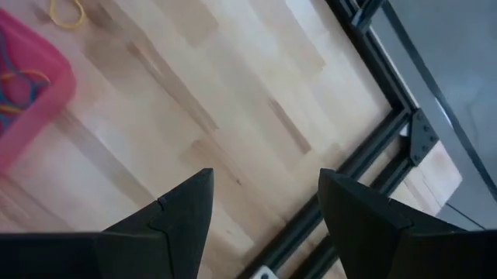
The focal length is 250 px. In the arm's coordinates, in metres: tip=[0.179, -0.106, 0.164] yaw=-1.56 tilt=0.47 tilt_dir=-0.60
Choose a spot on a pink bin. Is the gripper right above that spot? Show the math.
Pink bin: pixel (33, 54)
Going straight down, the gripper lands at: (211, 159)
Error right in the image ≈ -0.165 m
Error up in the image ≈ 0.098 m
Image right, in the arm's axes = (cos(yaw), sin(yaw)) = (cos(-1.56), sin(-1.56)) = (0.011, -1.000)
Image up, in the arm's axes = (-sin(yaw), cos(yaw)) = (1.000, 0.011)
Move = error right · image right + error up · image up = -0.165 · (0.011, -1.000) + 0.098 · (1.000, 0.011) = (0.096, 0.166) m
Target = tip + move = (0.179, -0.106) + (0.096, 0.166) = (0.275, 0.060) m
Length of the move = √(0.096² + 0.166²) = 0.192 m
Lined up (within 0.02 m)? 0.192 ≥ 0.02, so no
